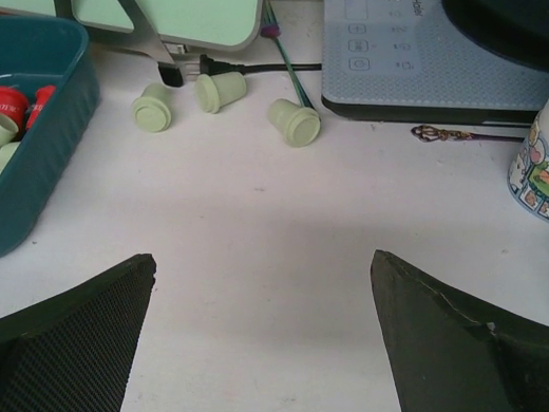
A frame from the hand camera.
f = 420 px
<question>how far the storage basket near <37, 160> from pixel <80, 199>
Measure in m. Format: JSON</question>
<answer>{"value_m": 0.047}</answer>
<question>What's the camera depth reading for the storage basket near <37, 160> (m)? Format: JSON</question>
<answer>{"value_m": 0.311}</answer>
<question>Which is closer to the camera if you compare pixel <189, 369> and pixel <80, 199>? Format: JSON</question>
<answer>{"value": "pixel <189, 369>"}</answer>
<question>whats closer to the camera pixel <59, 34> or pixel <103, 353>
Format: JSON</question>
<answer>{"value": "pixel <103, 353>"}</answer>
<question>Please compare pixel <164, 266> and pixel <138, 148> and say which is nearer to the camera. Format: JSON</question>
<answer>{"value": "pixel <164, 266>"}</answer>
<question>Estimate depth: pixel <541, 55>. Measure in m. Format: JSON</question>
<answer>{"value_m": 0.346}</answer>
